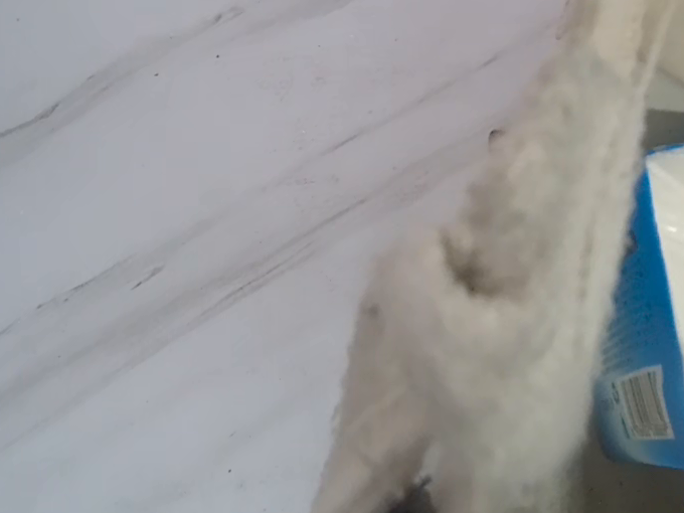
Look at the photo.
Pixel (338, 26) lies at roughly 0.376 metres from the camera.
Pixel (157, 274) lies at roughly 0.359 metres from the camera.
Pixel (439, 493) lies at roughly 0.087 metres from the camera.
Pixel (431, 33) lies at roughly 0.366 metres from the camera.
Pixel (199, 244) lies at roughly 0.359 metres from the camera.
